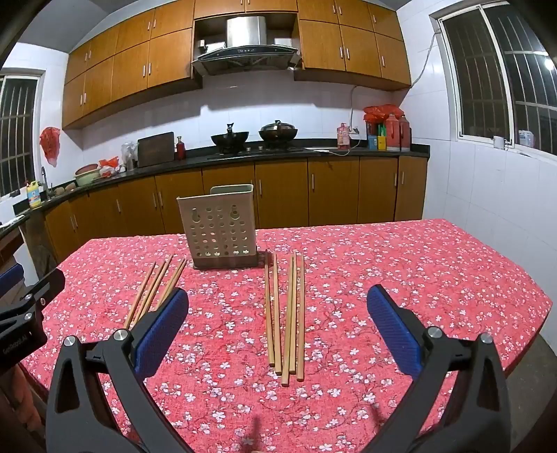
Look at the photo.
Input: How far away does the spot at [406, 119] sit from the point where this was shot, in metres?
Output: Approx. 1.749 metres
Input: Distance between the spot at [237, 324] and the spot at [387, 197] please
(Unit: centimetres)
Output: Approx. 176.3 centimetres
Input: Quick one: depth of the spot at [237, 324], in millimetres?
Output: Approx. 267 millimetres
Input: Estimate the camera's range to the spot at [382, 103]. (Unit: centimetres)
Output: Approx. 189.7 centimetres
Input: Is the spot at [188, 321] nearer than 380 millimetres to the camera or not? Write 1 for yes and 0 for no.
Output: 1
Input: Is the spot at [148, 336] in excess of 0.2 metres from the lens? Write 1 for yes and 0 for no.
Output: 0
